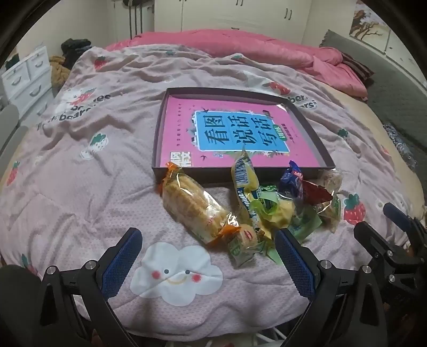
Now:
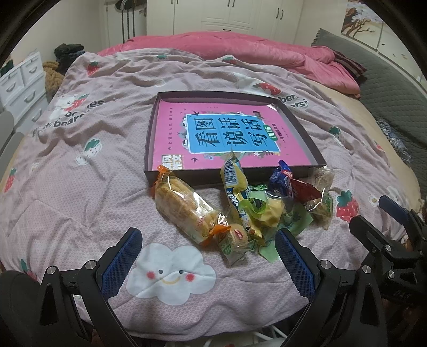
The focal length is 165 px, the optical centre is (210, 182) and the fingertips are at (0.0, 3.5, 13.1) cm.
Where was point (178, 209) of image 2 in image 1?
[187, 208]
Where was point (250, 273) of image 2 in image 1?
[257, 275]
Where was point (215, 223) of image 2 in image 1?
[225, 223]
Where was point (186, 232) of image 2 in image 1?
[194, 231]
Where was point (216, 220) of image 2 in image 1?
[226, 220]
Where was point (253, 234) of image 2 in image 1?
[263, 236]
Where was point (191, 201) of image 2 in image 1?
[201, 200]
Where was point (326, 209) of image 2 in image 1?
[335, 212]
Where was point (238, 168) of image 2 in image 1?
[249, 167]
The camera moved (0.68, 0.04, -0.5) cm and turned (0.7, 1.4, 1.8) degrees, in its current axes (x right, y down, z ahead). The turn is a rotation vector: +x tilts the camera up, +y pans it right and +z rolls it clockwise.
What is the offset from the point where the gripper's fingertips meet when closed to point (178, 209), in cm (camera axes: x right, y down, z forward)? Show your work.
Same point in image 1: (187, 208)
Lens distortion: small
Corrected for the turn = (187, 208) rotated by (-0.7, -1.4, -1.8) degrees = (184, 211)
Disparity in x = 184 - 178 = 6 px, too small to triangulate
Depth ≈ 17.2 cm
Right of the camera = (x - centre x) * depth / focal length = (178 - 210) * 17.2 / 165 = -3.3 cm
Down from the camera = (y - centre y) * depth / focal length = (209 - 182) * 17.2 / 165 = 2.8 cm
From the fingertips = (right, down, depth) - fingertips = (-3.3, 2.8, 17.2) - (0.0, 3.5, 13.1) = (-3.3, -0.7, 4.1) cm
Between the fingers? no
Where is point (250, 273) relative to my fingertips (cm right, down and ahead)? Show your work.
Same point in image 1: (257, 275)
Lens distortion: too large to triangulate
Depth ≈ 16.8 cm
Right of the camera ≈ 4.7 cm
Down from the camera ≈ 10.7 cm
From the fingertips = (right, down, depth) - fingertips = (4.7, 10.7, 16.8) - (0.0, 3.5, 13.1) = (4.7, 7.2, 3.7) cm
Between the fingers? no
